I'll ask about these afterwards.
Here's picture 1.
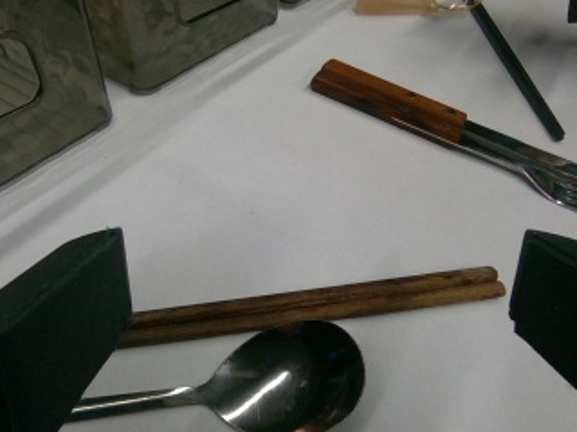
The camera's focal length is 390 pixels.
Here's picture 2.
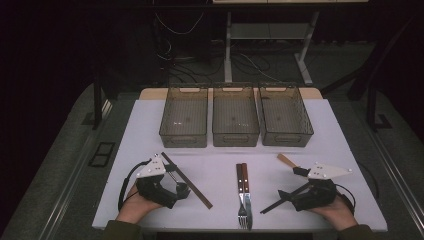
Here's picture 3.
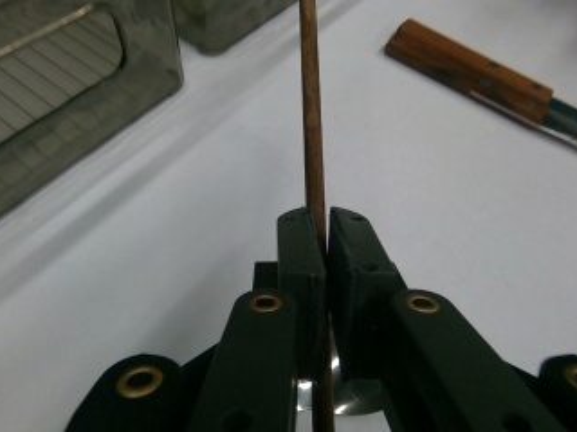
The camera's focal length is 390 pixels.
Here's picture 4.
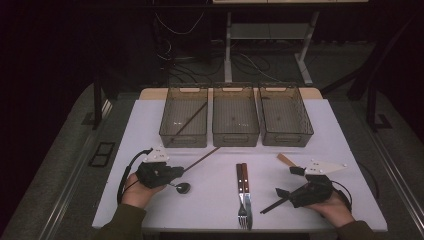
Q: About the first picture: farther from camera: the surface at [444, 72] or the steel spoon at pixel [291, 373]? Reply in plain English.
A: My answer is the surface at [444, 72].
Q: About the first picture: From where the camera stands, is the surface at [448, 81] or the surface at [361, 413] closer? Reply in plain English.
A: The surface at [361, 413] is the nearer one.
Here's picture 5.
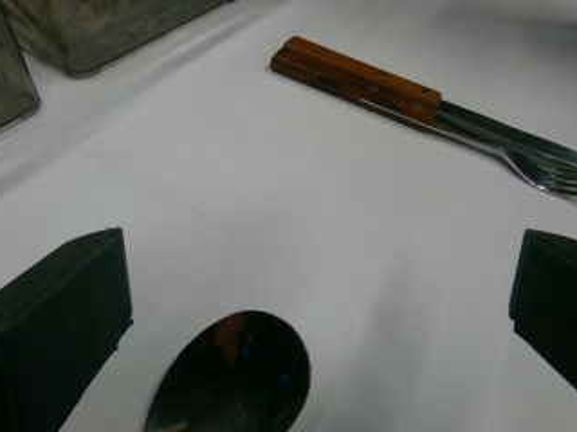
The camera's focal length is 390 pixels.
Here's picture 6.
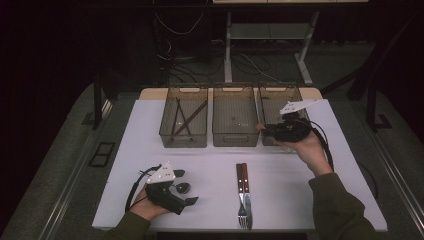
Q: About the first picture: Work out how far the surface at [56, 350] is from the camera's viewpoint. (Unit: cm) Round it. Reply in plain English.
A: Estimated at 6 cm.
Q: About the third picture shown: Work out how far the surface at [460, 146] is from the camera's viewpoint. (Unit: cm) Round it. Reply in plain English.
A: It's roughly 21 cm from the lens.
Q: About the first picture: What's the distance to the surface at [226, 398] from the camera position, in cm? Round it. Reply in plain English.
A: Close to 13 cm.
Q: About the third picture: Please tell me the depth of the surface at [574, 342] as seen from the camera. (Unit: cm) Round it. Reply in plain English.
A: Depth: 16 cm.
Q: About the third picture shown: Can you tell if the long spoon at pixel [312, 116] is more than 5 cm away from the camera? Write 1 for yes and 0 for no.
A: 1
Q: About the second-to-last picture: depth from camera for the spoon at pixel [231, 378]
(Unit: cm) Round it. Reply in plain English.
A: Around 11 cm.
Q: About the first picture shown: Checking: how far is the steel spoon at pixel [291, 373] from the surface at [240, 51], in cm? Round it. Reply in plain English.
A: It's about 23 cm.
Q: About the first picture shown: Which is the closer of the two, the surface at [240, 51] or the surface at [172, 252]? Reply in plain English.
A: Closer: the surface at [172, 252]
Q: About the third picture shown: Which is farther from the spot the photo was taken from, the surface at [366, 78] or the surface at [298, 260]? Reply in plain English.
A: The surface at [366, 78] is further.
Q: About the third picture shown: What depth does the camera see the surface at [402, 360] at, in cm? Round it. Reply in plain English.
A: About 7 cm.
